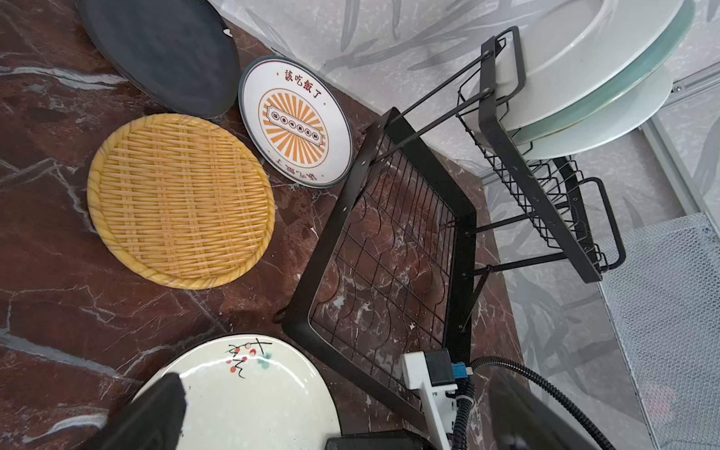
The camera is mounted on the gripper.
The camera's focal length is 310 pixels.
Question: Camera-wise, the point at (177, 423) or the black dish rack located at (334, 228), which is closer? Reply in plain English.
Answer: The point at (177, 423) is closer.

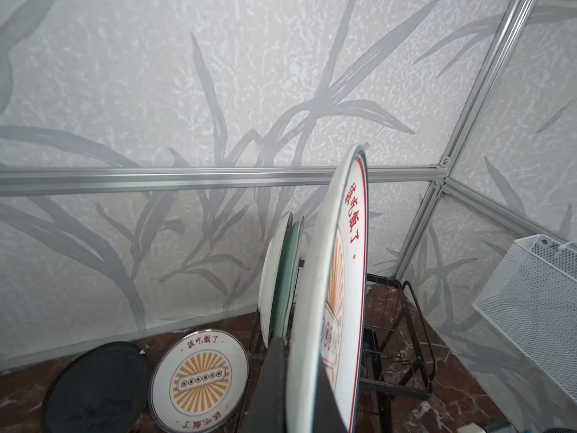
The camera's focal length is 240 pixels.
Question: Camera-wise, the pale green plate located at (288, 270) or the point at (123, 406), which is closer? Reply in plain English.
Answer: The pale green plate located at (288, 270) is closer.

